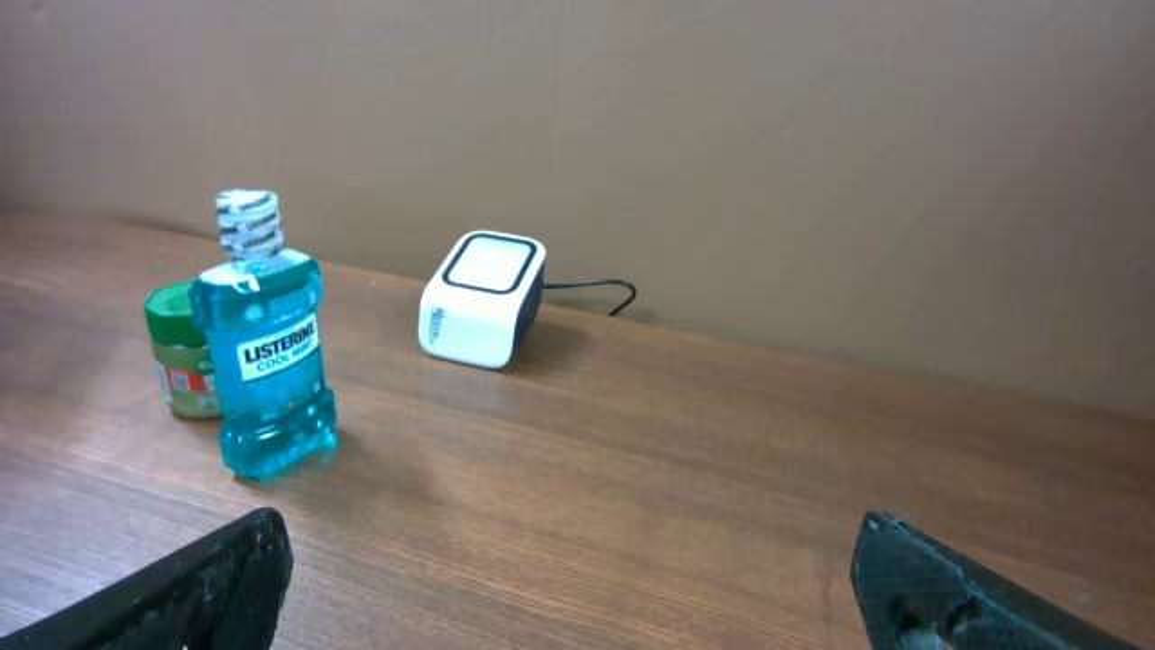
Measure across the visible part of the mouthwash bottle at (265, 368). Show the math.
True size ≈ 17.3 cm
Endpoints: (243, 190), (278, 471)
Size in the image = √((278 − 243)² + (471 − 190)²) = 283 px
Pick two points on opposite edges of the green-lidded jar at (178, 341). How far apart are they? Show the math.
True size ≈ 9.5 cm
Endpoints: (165, 285), (196, 417)
Size in the image = √((196 − 165)² + (417 − 285)²) = 136 px
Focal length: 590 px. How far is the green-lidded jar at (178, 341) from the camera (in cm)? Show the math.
Depth = focal length × true size / size in the image = 590 × 9.5 / 136 = 41.2 cm
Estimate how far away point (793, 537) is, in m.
0.367
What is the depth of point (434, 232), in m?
0.692
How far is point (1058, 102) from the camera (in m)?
0.492
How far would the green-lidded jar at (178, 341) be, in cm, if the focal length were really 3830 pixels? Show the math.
Depth = focal length × true size / size in the image = 3830 × 9.5 / 136 = 267.5 cm
